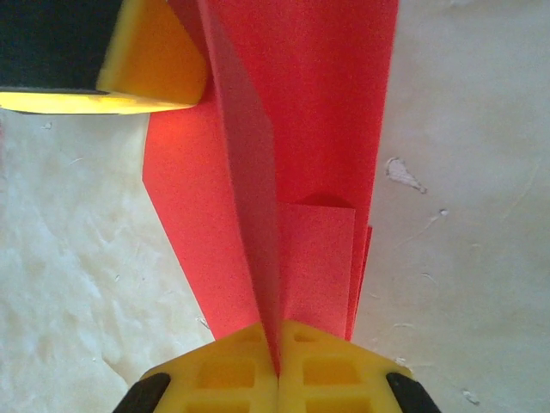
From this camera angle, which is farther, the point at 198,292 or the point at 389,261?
the point at 198,292

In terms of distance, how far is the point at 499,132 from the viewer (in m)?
0.083

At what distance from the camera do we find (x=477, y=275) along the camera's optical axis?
8.4 cm

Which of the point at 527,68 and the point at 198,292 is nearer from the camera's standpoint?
the point at 527,68

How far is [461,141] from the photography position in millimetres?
87

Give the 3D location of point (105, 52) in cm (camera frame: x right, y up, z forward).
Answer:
(-4.4, 4.1, 8.7)

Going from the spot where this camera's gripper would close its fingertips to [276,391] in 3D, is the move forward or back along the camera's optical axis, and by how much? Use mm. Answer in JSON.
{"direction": "back", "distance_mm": 35}

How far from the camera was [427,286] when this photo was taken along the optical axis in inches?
3.52

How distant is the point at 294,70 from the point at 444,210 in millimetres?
64

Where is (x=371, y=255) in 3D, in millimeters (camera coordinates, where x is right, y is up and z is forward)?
(28, -13, 97)

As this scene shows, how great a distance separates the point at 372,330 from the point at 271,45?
98 mm

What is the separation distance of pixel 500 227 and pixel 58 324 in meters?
0.195

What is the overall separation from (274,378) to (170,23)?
9.8cm

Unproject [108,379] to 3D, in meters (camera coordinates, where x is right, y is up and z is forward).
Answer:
(-0.075, -0.075, 0.150)

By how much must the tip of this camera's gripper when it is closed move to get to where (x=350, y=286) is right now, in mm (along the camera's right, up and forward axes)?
(21, 13, 6)

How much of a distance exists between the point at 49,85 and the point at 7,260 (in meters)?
0.161

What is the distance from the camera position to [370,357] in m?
0.069

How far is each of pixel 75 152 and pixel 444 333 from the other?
0.572 ft

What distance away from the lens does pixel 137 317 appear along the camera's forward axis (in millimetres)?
142

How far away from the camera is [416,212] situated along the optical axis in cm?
9.1

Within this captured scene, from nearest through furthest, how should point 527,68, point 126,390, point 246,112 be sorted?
point 527,68 < point 246,112 < point 126,390

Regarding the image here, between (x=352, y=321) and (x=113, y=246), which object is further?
(x=113, y=246)

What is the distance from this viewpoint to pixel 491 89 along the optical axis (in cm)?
8.4

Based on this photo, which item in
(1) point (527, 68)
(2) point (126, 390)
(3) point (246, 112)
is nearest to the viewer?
(1) point (527, 68)

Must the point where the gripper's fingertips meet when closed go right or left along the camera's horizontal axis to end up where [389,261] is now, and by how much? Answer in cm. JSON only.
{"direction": "right", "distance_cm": 3.1}

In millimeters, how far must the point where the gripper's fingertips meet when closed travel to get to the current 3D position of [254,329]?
13

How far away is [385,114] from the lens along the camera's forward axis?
0.096 meters
